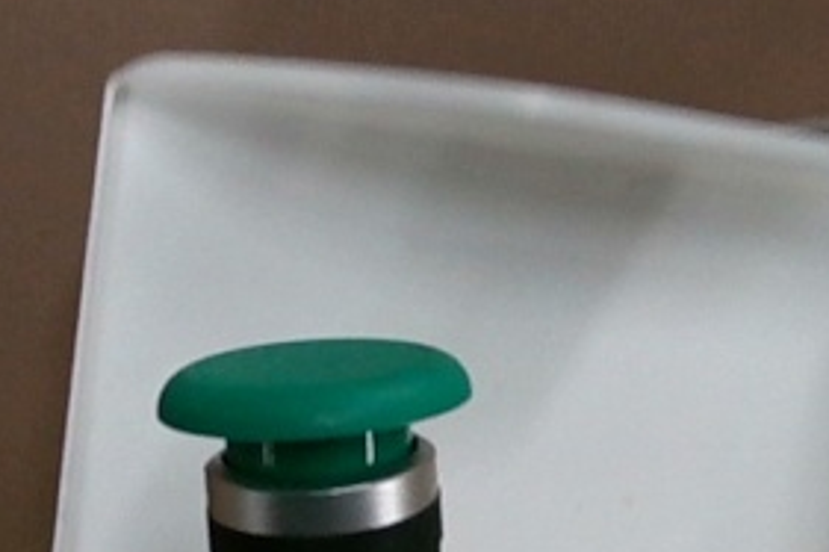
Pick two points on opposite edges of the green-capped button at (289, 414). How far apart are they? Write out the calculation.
Physical size ≈ 3.5 cm
Edge pixels: (167, 423), (461, 402)
Size in the image = sqrt((461 - 167)^2 + (423 - 402)^2) = 295 px
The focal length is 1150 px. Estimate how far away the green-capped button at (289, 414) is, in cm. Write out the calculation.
Distance from the camera = focal length * physical size / size in the image = 1150 * 3.5 / 295 = 13.6 cm
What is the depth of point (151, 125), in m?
0.25
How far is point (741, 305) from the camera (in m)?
0.29
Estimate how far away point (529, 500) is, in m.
0.29
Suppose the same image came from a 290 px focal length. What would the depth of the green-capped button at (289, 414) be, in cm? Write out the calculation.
Distance from the camera = focal length * physical size / size in the image = 290 * 3.5 / 295 = 3.4 cm
